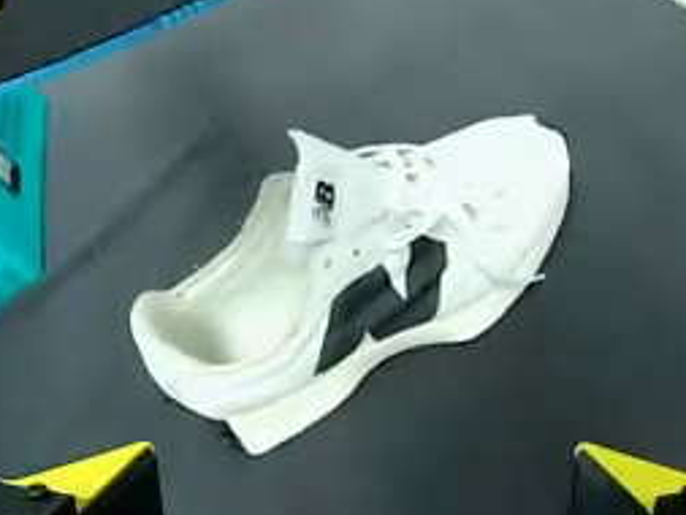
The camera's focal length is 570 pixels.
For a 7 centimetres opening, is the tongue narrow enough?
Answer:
yep
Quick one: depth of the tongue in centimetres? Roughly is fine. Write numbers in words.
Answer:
twenty-seven centimetres
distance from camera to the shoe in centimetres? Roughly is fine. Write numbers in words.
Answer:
twenty-nine centimetres
